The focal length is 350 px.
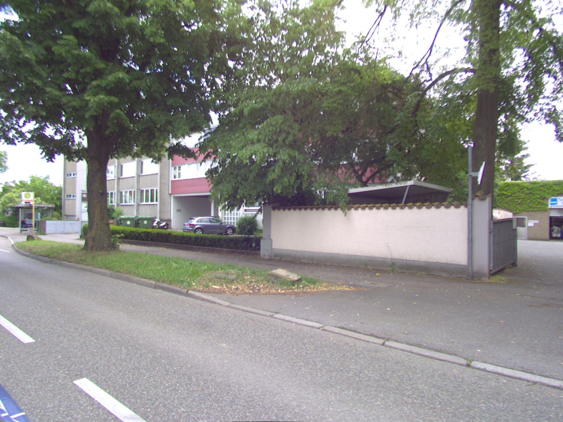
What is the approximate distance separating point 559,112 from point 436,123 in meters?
3.68

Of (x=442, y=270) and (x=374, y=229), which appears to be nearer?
(x=442, y=270)

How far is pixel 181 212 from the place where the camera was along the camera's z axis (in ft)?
125

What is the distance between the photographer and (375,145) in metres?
16.1

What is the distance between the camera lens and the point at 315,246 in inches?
433

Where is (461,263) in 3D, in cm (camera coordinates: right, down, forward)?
(422, 121, 844)

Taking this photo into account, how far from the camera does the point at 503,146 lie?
10370mm

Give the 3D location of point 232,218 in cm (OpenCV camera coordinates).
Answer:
(-445, 67, 3146)

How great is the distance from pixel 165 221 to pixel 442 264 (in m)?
31.9

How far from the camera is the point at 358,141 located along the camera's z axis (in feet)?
38.7

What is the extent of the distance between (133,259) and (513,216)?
10.7m

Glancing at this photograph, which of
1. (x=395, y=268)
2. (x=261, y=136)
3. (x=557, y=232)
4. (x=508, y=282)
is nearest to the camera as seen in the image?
(x=508, y=282)

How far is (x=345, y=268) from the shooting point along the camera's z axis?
32.1 feet

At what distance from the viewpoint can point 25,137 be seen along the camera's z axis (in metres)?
13.3

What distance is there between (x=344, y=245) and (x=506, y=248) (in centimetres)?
401

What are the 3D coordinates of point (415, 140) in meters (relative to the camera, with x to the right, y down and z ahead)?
(4.97, -2.55, 13.23)

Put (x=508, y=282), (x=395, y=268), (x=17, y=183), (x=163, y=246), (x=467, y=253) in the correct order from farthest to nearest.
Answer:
1. (x=17, y=183)
2. (x=163, y=246)
3. (x=395, y=268)
4. (x=467, y=253)
5. (x=508, y=282)

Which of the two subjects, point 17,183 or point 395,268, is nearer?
point 395,268

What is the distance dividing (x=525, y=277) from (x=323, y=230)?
5051 mm

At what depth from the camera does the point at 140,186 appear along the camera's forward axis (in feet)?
129

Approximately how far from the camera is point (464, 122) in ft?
43.0

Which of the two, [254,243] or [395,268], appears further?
[254,243]

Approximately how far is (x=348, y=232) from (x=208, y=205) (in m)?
32.4
